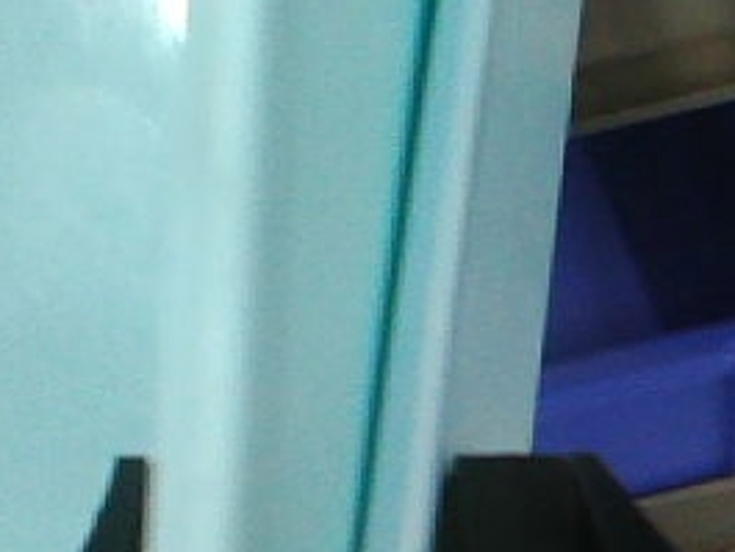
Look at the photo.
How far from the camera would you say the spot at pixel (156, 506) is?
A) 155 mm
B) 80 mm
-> B)
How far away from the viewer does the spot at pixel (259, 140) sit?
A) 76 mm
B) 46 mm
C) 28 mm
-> A)
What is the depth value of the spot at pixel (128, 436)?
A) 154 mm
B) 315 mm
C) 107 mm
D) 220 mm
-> D)
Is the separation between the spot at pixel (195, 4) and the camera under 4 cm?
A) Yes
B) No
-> B)
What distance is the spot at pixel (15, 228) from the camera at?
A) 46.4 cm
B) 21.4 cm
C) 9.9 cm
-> B)
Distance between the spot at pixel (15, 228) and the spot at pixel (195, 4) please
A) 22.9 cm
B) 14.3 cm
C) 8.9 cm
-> B)
